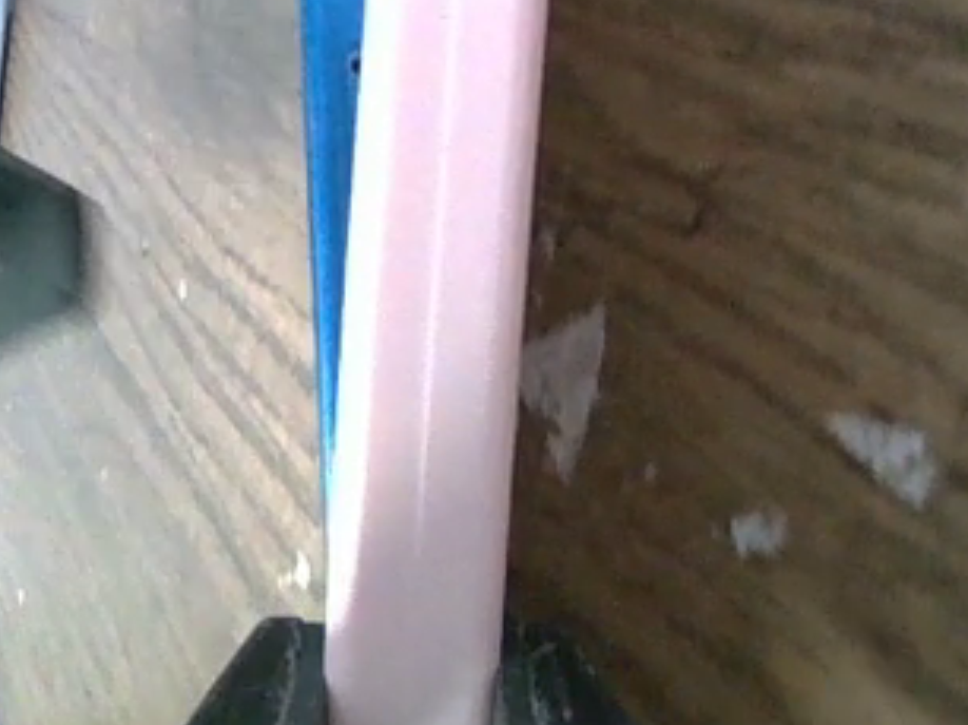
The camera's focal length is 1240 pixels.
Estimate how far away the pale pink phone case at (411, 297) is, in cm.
7.8
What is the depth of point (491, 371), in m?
0.078
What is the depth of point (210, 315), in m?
0.229
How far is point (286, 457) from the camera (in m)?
0.199
